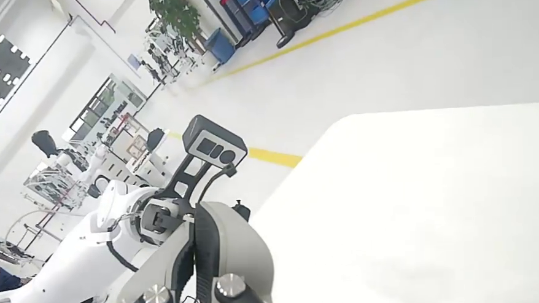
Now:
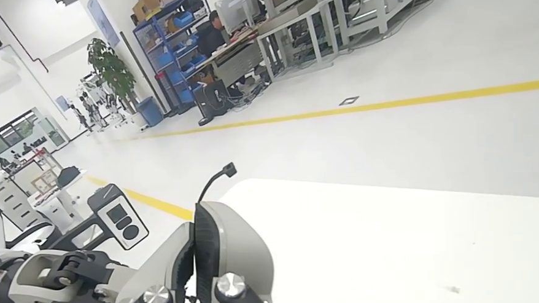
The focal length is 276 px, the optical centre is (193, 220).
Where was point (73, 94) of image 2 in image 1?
[142, 49]
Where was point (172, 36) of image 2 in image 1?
out of view
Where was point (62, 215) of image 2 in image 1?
[155, 175]
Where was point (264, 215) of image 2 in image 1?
[371, 159]
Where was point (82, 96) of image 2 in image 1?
[150, 48]
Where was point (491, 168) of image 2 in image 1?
out of view
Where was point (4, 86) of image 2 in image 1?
[84, 60]
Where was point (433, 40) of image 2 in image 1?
out of view
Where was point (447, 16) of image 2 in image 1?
out of view
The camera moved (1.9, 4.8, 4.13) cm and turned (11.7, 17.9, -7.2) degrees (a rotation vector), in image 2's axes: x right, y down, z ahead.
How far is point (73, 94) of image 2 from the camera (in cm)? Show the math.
Same point in image 1: (142, 49)
Lens distortion: small
Corrected for the turn = (142, 49) rotated by (-11.7, -17.9, 7.2) degrees = (74, 97)
Parallax in y = 97 - 94 = 3 px, too small to triangulate
Depth by eye ≈ 591.7 cm
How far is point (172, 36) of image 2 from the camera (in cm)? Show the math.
Same point in image 1: out of view, so can't triangulate
Depth by eye ≈ 411.4 cm
